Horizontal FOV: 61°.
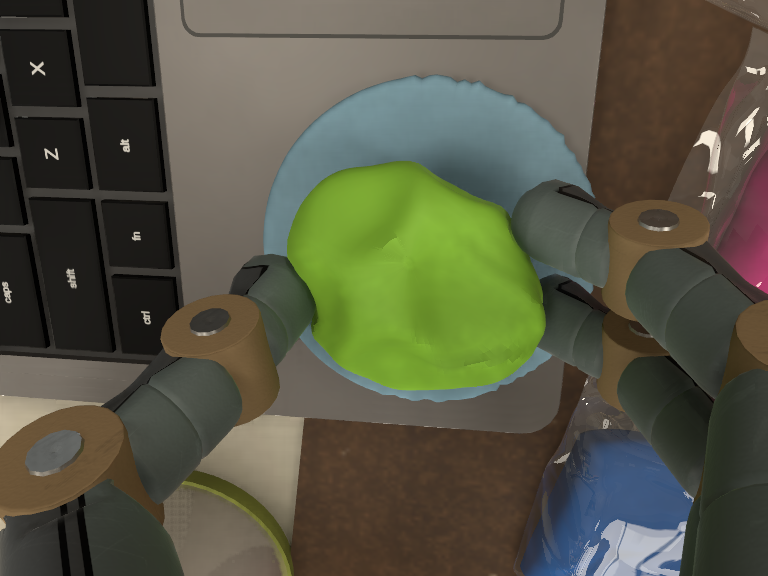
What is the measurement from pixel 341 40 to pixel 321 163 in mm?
26

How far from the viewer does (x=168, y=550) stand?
0.240 feet

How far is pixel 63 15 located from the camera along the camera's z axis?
141mm

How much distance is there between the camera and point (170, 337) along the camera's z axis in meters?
0.098

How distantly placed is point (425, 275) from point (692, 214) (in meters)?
0.040

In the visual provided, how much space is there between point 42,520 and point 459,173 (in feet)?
0.316

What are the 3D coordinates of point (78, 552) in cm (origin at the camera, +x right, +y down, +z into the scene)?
(-3.2, 2.7, 6.7)

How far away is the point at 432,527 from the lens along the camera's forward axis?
186 mm

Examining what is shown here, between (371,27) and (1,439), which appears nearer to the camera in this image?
(371,27)

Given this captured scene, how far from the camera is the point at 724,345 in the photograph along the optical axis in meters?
0.075

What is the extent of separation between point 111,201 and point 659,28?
0.129 metres

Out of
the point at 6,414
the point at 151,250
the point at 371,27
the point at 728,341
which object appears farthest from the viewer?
the point at 6,414

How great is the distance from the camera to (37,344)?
170mm

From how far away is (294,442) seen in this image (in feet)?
0.603

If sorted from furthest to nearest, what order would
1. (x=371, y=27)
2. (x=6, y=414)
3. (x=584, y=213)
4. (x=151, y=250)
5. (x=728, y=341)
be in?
(x=6, y=414) → (x=151, y=250) → (x=371, y=27) → (x=584, y=213) → (x=728, y=341)

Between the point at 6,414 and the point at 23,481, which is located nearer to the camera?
the point at 23,481

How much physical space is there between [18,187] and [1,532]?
0.107 m

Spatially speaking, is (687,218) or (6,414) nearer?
(687,218)

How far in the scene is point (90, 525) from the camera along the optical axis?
70mm

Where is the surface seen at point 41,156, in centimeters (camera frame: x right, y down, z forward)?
(-8.1, -3.1, 15.3)

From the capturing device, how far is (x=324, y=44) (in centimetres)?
13.6

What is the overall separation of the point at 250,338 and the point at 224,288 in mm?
65

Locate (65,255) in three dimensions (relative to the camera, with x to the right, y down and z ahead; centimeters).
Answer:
(-7.9, -0.8, 16.1)
